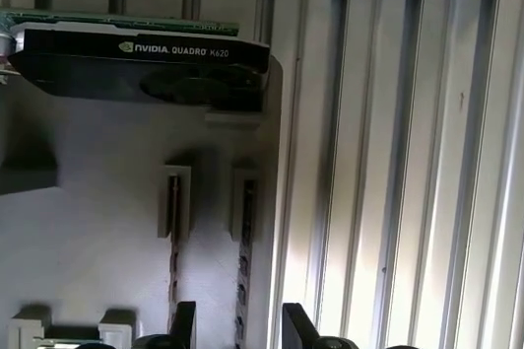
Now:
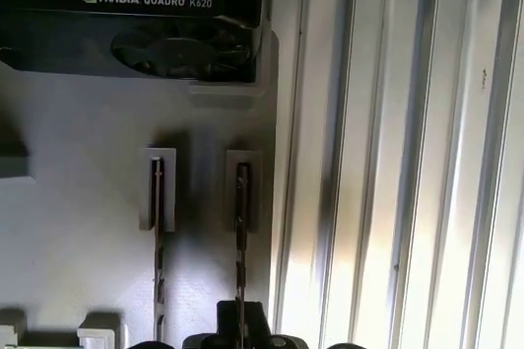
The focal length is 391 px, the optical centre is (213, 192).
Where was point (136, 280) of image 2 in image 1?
[151, 281]
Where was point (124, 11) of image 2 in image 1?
[155, 59]
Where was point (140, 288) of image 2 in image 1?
[155, 288]
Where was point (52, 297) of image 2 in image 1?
[76, 294]
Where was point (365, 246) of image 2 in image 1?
[356, 251]
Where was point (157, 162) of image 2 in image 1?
[174, 178]
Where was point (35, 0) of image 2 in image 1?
[82, 49]
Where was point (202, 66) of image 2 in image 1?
[216, 97]
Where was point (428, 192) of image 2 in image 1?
[412, 202]
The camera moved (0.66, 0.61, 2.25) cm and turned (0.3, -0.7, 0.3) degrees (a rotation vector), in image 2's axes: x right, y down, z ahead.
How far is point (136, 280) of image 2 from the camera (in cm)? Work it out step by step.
In image 1: (151, 281)
Lens distortion: small
Corrected for the turn = (151, 281) rotated by (-0.3, 0.7, -0.3) degrees = (156, 283)
Parallax in x = 156 - 136 = 20 px
Pixels from centre = 156 - 213 = -57 px
Depth = (focal length * move right - pixels from centre * move ahead) / parallax = (391 * 0.66 - (-57) * 2.25) / 20 = (258.06 - (-128.25)) / 20 = 386.31 / 20 = 19.3 cm
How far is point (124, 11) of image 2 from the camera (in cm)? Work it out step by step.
In image 1: (155, 59)
Lens distortion: small
Corrected for the turn = (155, 59) rotated by (-0.3, 0.7, -0.3) degrees = (159, 62)
Parallax in y = 62 - 11 = 51 px
Pixels from centre = 62 - 192 = -130 px
Depth = (focal length * move down - pixels from centre * move ahead) / parallax = (391 * 0.61 - (-130) * 2.25) / 51 = (238.51 - (-292.5)) / 51 = 531.01 / 51 = 10.4 cm
